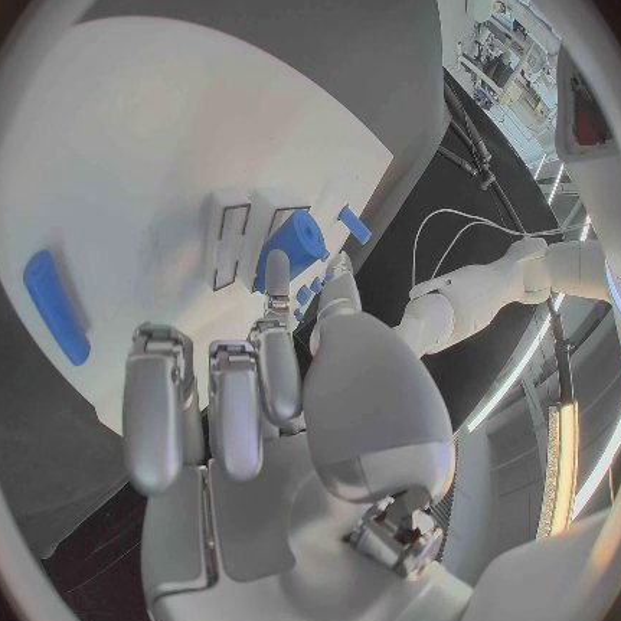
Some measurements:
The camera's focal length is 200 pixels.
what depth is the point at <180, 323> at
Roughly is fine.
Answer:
5 inches
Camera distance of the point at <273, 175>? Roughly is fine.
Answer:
5 inches
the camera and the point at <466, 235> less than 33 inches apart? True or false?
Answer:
True
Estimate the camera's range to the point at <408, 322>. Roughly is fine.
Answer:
12 inches
